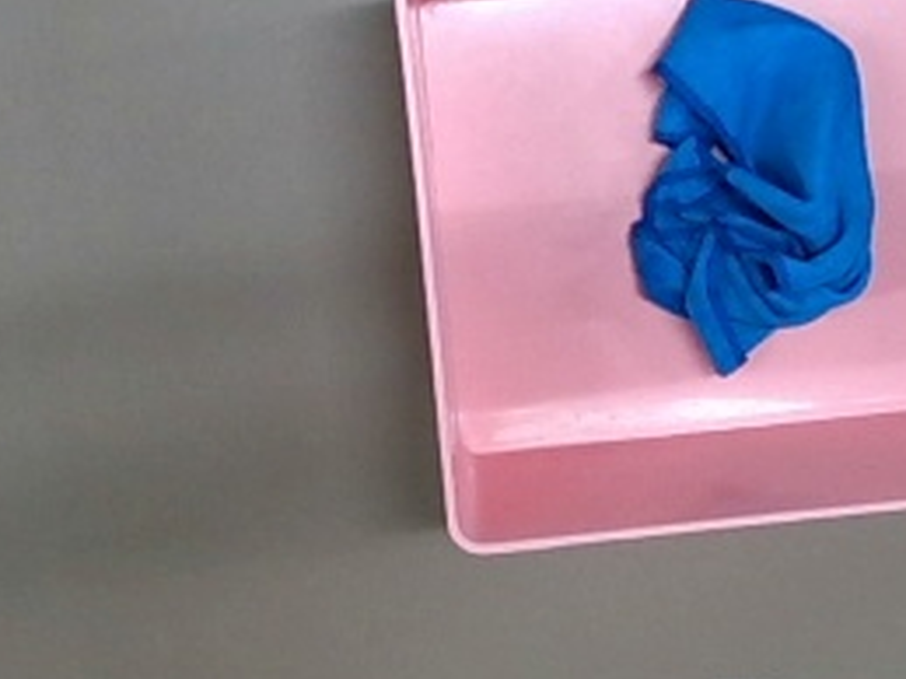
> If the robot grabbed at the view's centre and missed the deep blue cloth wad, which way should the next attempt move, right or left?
right
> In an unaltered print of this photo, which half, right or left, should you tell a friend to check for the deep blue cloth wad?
right
